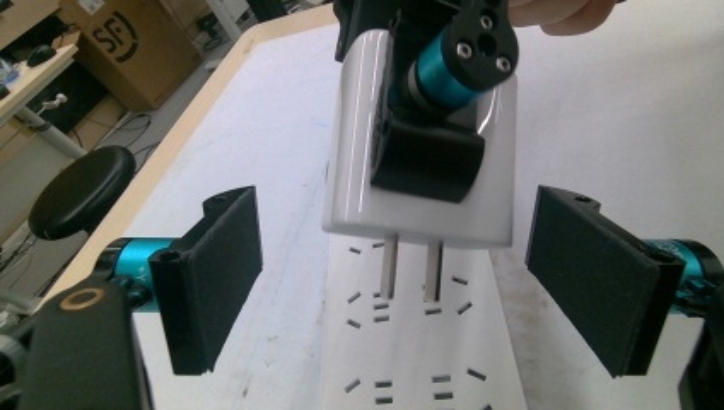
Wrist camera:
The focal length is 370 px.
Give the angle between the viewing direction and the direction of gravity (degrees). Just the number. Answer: 43
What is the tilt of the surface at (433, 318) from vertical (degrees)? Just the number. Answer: 89
